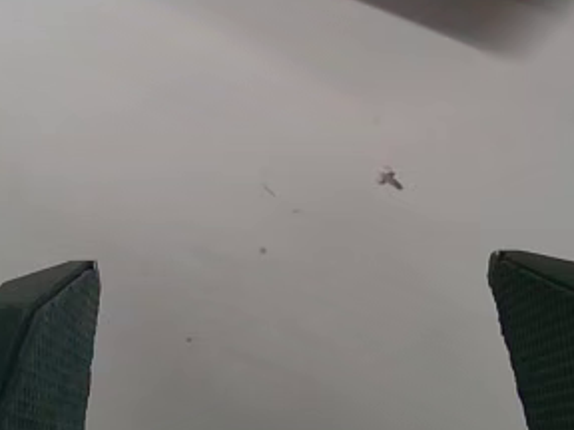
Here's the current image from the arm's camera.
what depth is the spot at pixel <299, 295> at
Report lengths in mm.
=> 193 mm
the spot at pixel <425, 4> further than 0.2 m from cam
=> yes
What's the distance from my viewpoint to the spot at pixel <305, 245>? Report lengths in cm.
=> 20.7 cm
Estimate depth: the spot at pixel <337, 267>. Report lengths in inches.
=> 8.0 in
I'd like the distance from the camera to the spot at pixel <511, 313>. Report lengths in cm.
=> 10.3 cm
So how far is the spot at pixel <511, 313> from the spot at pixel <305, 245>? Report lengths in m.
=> 0.107 m
